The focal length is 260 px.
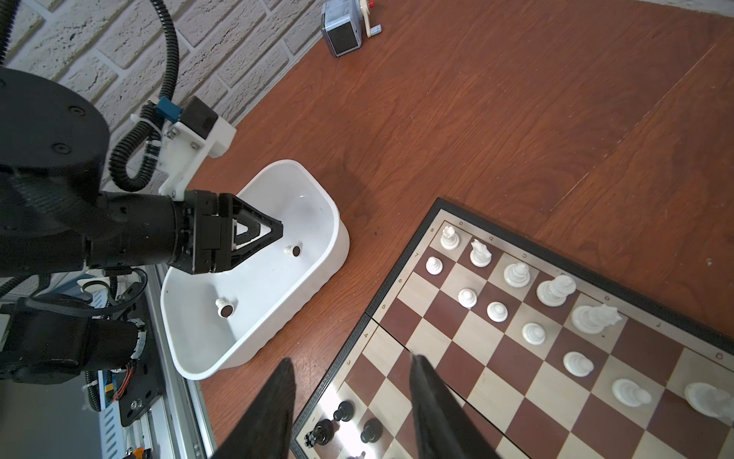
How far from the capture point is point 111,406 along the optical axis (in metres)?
0.376

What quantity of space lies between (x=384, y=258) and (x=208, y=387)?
276mm

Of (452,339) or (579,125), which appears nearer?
(452,339)

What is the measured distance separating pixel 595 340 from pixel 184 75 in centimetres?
69.9

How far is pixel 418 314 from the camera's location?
257 millimetres

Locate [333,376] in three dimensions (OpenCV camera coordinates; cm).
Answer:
(-1.9, 14.8, 26.7)

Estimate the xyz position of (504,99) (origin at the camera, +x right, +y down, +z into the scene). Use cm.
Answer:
(19.6, -14.9, 32.9)

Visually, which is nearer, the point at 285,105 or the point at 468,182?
the point at 468,182

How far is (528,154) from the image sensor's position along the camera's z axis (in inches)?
11.49

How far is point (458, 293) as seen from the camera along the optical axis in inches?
9.85

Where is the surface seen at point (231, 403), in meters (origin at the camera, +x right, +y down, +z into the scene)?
(-0.146, 0.205, 0.314)

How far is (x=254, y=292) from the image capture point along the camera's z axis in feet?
1.183

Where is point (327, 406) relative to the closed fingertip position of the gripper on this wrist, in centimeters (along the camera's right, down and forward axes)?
(-2.3, 12.2, 16.5)

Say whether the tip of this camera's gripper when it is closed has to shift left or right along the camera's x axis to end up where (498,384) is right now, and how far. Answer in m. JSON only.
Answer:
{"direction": "right", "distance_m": 0.124}

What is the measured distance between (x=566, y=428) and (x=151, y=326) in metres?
0.518

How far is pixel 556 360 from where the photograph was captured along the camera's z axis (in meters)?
0.206

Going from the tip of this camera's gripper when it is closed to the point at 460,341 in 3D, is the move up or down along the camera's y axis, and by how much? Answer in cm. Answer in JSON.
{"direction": "down", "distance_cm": 5.0}

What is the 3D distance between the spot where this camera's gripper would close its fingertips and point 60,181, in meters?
0.158

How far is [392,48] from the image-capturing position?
44.4 cm

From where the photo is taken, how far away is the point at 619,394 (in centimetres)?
18.5

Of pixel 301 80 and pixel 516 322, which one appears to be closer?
pixel 516 322

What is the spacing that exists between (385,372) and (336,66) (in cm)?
47.6

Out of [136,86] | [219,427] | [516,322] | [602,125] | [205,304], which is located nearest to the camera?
[516,322]

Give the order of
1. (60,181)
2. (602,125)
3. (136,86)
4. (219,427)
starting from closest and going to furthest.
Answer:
(60,181) < (602,125) < (219,427) < (136,86)

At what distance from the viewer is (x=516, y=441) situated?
0.198m

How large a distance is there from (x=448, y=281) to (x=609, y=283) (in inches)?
4.93

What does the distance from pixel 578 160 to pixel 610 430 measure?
8.84 inches
